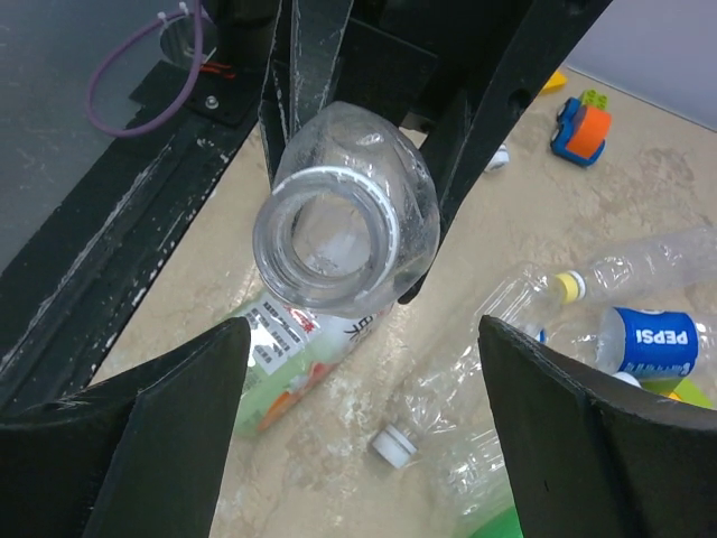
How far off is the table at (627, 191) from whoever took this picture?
~54.9 cm.

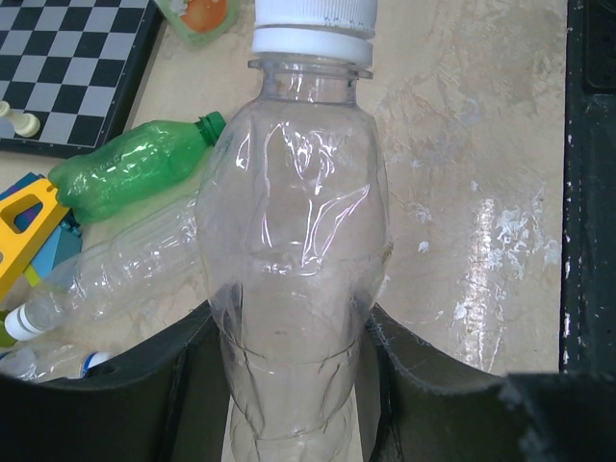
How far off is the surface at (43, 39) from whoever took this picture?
~43.6 cm.

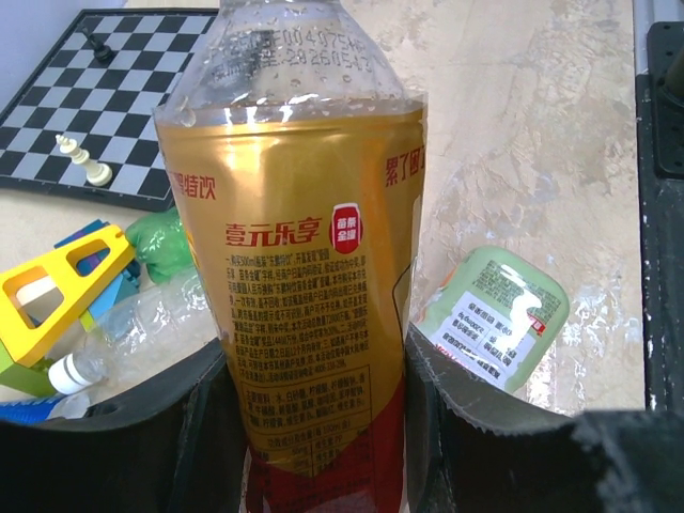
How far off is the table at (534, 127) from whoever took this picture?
~41.7 cm.

